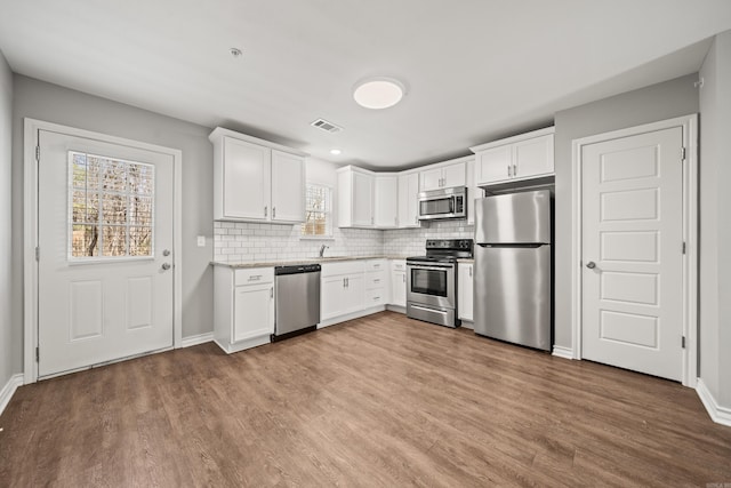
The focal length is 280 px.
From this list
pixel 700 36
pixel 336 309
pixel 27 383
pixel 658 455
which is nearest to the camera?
pixel 658 455

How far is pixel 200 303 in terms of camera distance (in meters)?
3.33

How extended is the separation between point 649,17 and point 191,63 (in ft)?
10.4

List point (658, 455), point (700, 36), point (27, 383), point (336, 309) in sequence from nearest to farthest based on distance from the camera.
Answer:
point (658, 455) → point (700, 36) → point (27, 383) → point (336, 309)

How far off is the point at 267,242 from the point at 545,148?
12.0 feet

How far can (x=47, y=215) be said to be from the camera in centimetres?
244

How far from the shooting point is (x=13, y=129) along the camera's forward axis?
7.61ft

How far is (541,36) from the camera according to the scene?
1.89 metres

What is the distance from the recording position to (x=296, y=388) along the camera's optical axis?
7.52ft

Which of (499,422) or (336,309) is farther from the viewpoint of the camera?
(336,309)

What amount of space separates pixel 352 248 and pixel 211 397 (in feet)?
11.0

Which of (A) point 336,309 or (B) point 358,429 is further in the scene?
(A) point 336,309

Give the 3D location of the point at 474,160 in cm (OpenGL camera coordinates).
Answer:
(157, 120, -405)

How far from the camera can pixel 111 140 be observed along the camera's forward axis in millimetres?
2746

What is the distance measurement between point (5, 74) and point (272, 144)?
83.4 inches

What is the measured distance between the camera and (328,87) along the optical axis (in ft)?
8.30

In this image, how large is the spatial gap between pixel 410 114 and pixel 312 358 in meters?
2.80

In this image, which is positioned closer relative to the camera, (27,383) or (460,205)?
(27,383)

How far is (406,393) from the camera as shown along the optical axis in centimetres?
221

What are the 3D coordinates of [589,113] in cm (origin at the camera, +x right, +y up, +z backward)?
(223, 130, -280)

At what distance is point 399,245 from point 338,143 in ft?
7.69

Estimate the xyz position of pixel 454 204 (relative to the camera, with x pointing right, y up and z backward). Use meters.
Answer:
(1.33, 0.60, -4.23)

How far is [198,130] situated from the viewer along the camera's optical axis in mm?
3307
